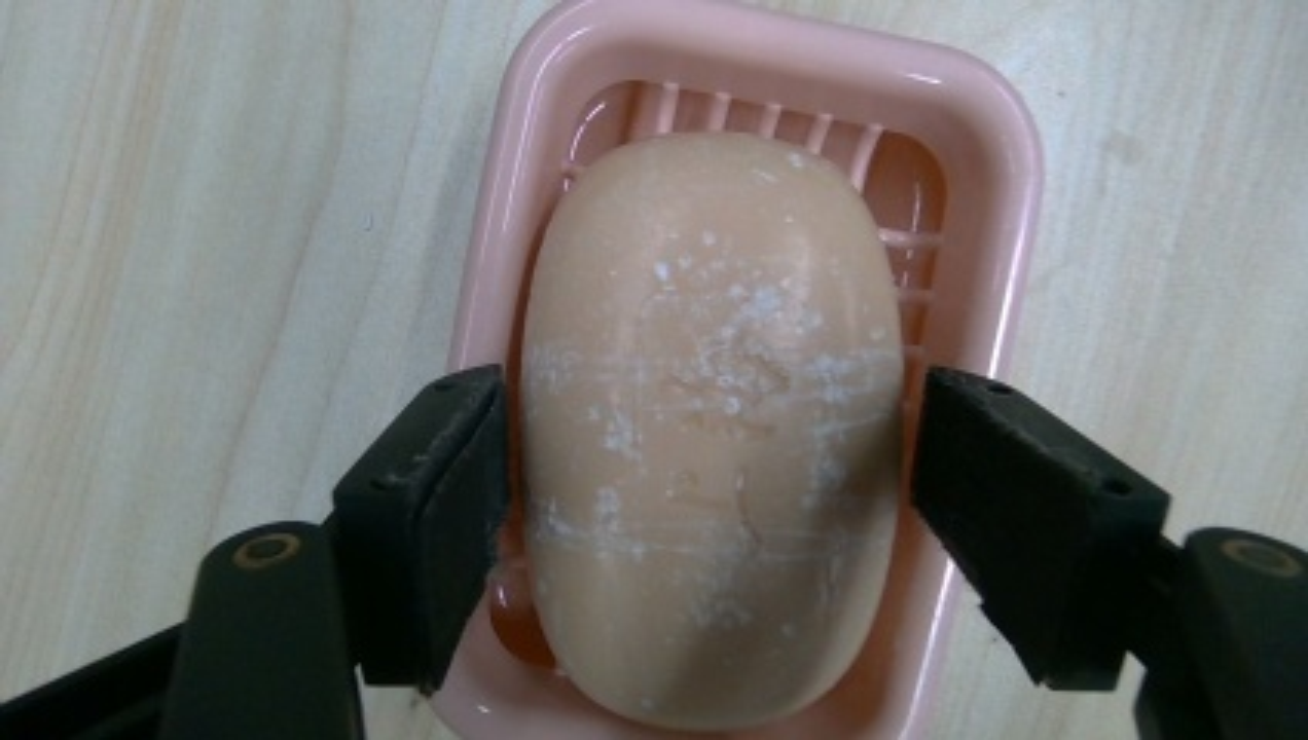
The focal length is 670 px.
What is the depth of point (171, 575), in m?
0.135
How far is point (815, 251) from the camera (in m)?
0.078
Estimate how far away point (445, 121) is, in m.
0.130
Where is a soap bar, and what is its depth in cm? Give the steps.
Location: (711, 430)
Endpoints: (522, 431), (899, 431)
Size in pixels = 899 − 522 = 377 px
Real size ≈ 4.6 cm
Depth = focal length × real size / size in pixels = 670 × 4.6 / 377 = 8.2 cm
